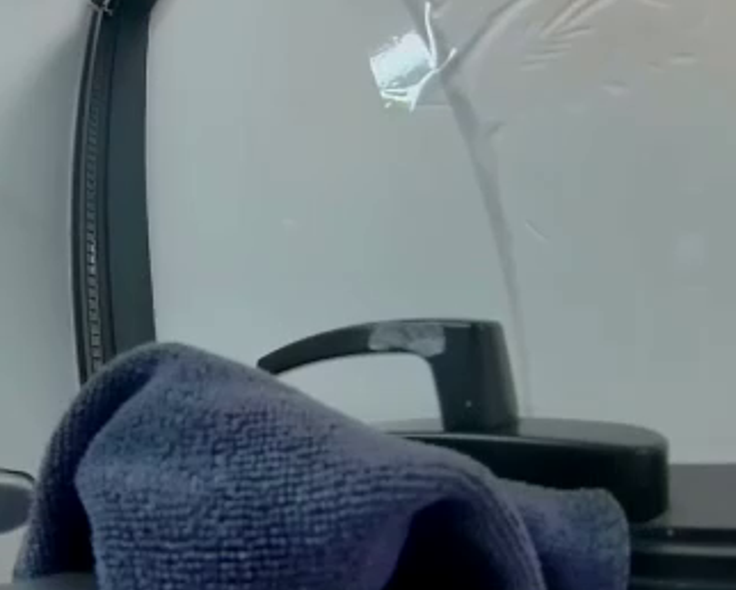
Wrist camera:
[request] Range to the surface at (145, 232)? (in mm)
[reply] 393 mm.
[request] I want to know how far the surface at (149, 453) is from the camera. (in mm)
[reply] 48 mm.
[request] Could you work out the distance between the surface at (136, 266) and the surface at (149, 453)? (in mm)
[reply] 412 mm.
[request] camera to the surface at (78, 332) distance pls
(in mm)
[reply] 338 mm.
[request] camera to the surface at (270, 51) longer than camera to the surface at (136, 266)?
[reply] No.
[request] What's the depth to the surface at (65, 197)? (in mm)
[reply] 392 mm.
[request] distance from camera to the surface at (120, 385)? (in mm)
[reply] 59 mm.
